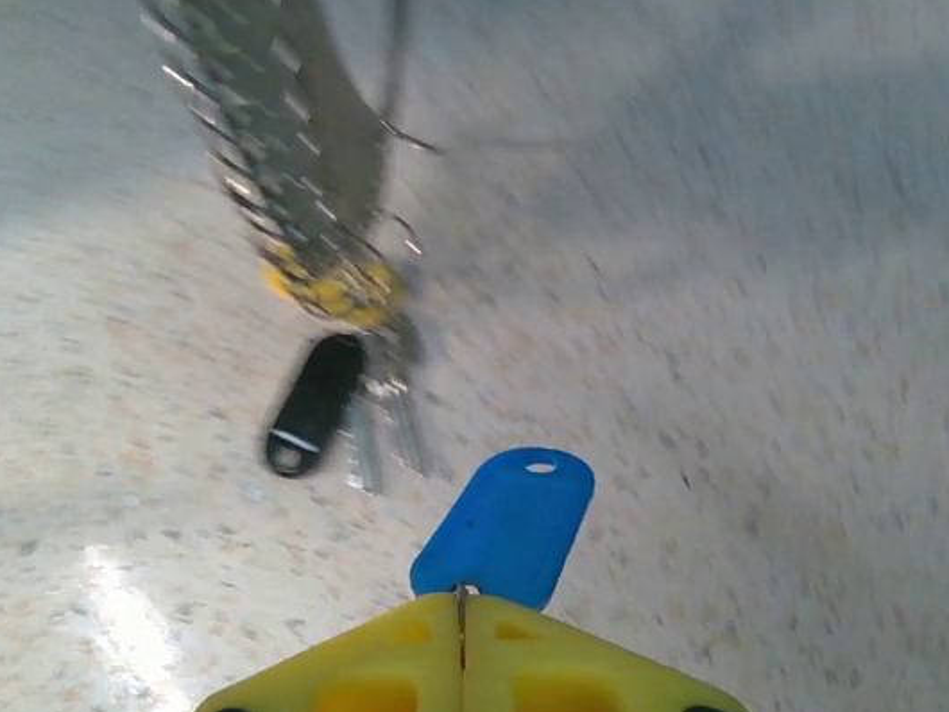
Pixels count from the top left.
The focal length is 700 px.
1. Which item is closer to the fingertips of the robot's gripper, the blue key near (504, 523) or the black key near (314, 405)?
the blue key
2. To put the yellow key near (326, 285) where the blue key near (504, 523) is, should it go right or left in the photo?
right
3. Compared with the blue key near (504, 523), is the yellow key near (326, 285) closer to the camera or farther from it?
farther
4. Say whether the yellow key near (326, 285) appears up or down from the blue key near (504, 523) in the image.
up
